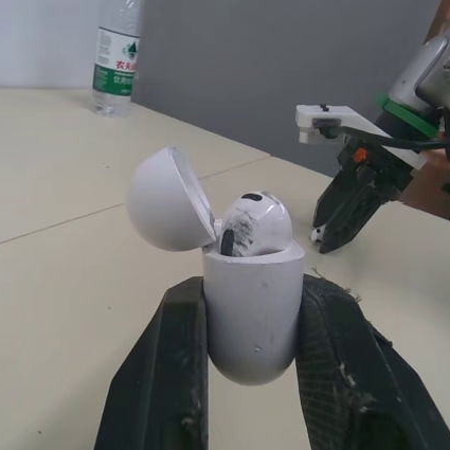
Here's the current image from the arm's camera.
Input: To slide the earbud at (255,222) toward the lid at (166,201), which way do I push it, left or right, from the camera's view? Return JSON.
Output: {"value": "left"}
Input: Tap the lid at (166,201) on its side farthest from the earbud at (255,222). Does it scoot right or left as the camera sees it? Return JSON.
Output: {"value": "right"}
